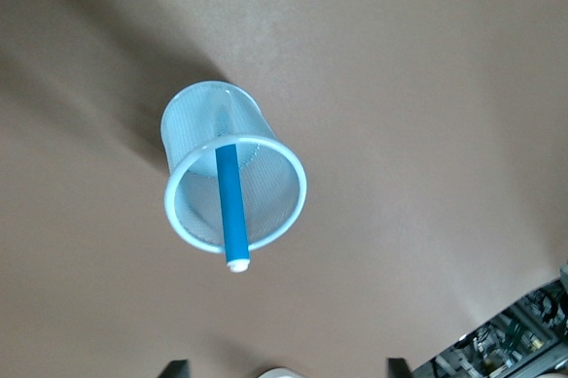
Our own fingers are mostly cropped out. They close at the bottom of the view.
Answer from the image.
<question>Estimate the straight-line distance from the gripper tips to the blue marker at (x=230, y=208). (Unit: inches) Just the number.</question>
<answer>4.8</answer>
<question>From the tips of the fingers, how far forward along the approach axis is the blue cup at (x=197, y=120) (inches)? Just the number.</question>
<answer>3.7</answer>
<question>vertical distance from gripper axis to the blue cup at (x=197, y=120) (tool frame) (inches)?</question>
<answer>4.8 up</answer>
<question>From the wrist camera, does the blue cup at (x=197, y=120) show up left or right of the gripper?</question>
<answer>left</answer>
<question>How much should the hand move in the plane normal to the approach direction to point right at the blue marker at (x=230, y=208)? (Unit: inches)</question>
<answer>1.7 left, 2.6 up</answer>
